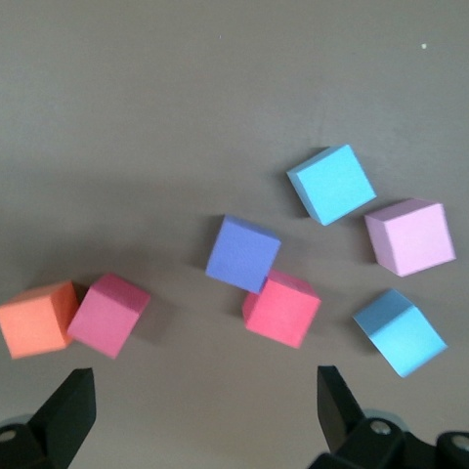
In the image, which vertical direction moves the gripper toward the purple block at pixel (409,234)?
up
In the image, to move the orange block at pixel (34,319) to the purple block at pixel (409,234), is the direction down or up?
up
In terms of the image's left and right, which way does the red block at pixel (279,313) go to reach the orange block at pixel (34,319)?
left
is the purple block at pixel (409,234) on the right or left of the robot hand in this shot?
right
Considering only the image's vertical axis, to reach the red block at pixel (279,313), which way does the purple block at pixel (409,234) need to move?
down
